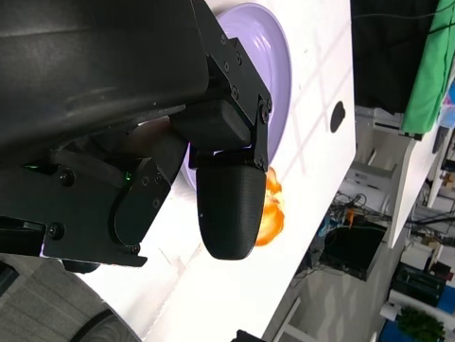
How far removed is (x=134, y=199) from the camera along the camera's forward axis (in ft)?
0.345

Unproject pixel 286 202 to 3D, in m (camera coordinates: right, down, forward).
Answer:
(0.097, 0.053, 0.628)

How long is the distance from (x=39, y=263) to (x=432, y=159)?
145.4 cm

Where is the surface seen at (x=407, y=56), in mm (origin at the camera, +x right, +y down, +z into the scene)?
(423, -268, 905)

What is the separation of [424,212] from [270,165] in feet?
6.905

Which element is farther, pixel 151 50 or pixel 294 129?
pixel 294 129

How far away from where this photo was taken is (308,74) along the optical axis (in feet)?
1.848

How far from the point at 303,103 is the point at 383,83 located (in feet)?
1.709

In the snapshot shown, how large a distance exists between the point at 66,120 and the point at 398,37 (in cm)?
97.3

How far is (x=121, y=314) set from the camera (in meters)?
0.358

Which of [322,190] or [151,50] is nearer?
[151,50]

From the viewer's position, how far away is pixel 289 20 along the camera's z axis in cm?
47.1

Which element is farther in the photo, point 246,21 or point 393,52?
point 393,52

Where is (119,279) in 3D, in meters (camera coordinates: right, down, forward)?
(-0.101, 0.101, 0.342)

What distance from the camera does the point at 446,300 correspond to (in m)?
4.291

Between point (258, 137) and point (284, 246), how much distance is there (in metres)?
0.572

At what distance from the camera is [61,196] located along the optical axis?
85 millimetres

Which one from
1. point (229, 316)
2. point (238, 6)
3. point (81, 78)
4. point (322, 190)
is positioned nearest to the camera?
point (81, 78)

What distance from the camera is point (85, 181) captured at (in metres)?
0.092

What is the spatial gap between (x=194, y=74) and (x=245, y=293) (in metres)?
0.557

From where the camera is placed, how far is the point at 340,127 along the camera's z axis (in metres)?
0.754

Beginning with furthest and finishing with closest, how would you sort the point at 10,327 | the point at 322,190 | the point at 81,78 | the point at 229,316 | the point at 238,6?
the point at 10,327, the point at 322,190, the point at 229,316, the point at 238,6, the point at 81,78

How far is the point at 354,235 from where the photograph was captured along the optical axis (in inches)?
99.17
